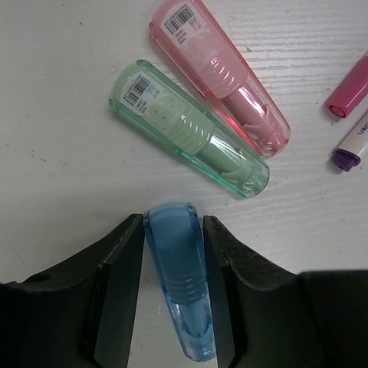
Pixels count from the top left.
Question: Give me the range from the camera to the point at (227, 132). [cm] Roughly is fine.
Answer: Looks like 14 centimeters.

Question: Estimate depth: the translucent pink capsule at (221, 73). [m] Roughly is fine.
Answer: I'd say 0.13 meters.

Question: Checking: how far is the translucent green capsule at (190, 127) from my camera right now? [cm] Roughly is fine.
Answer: It's roughly 14 centimeters from the lens.

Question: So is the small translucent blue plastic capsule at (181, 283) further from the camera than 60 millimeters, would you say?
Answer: Yes.

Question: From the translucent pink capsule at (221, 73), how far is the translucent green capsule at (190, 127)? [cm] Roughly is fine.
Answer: approx 3 centimeters

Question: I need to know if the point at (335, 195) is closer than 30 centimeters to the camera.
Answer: Yes.

